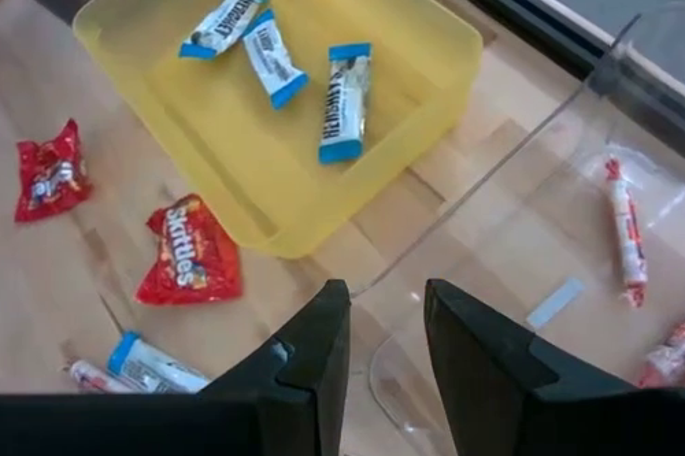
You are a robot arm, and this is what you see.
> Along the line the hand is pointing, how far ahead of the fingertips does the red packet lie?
About 18.2 cm.
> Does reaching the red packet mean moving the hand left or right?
I'm going with left.
